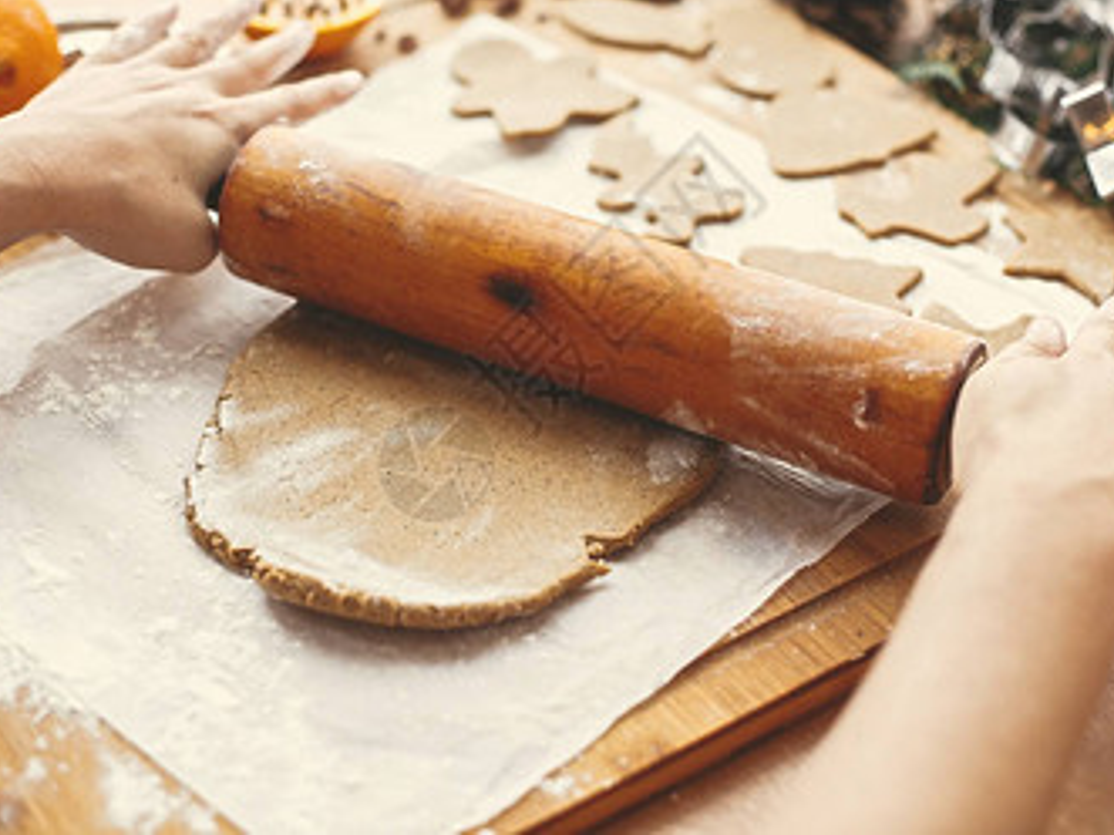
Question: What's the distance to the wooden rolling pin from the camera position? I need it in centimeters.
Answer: Around 72.1 cm.

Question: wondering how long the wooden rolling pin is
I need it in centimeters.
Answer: That's around 26.3 cm.

